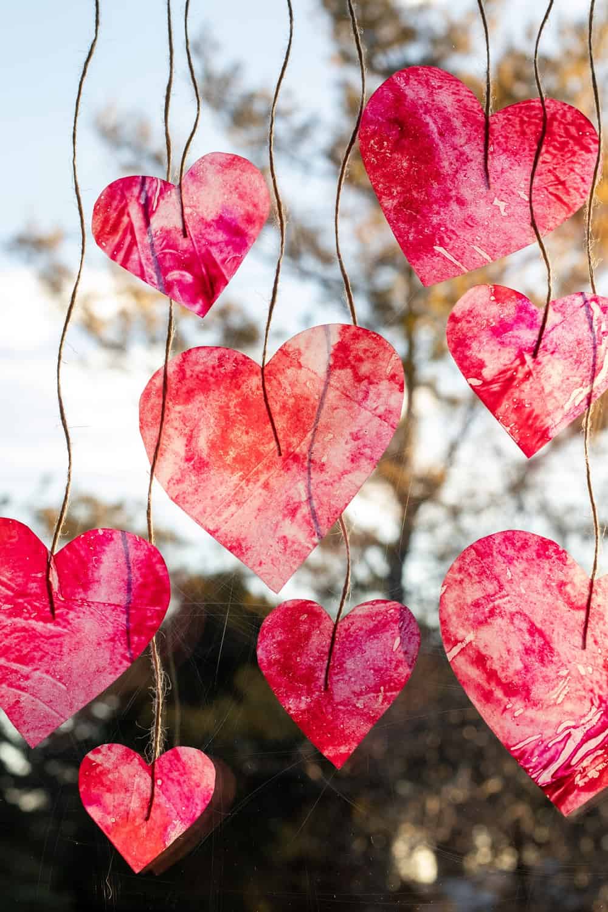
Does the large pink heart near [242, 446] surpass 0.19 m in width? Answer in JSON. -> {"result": false}
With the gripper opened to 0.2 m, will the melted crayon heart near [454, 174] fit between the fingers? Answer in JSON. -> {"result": true}
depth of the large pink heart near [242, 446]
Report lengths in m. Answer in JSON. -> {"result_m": 0.614}
